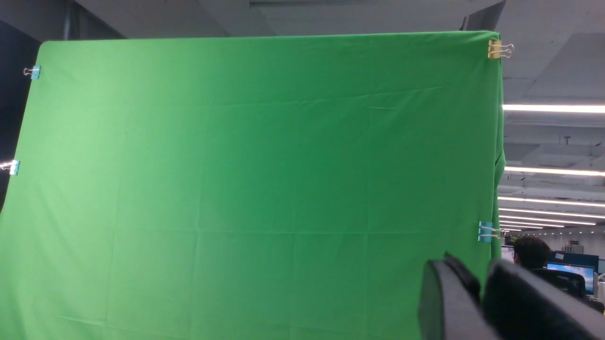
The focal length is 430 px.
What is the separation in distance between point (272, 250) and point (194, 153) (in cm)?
24.9

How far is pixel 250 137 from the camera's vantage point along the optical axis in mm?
786

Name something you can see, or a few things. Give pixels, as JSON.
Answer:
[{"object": "monitor", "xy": [587, 273]}]

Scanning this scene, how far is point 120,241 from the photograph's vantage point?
2.745 ft

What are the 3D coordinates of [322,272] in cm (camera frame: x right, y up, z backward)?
(1.8, -15.4, -69.5)

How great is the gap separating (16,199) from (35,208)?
0.198ft

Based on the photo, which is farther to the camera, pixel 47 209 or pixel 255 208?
pixel 47 209

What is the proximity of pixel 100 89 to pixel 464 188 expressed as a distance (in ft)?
2.484

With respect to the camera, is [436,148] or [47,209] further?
[47,209]

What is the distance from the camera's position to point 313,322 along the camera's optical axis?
684 mm

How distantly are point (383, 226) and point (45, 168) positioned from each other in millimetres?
733

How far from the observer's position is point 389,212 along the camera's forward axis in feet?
2.239

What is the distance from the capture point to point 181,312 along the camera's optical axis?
76.6 centimetres

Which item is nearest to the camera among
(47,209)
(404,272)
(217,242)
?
(404,272)

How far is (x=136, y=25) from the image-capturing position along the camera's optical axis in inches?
117.31

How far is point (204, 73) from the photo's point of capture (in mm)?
843

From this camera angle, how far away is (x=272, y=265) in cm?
72.7

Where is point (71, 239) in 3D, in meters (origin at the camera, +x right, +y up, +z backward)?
(-0.487, -0.125, -0.875)
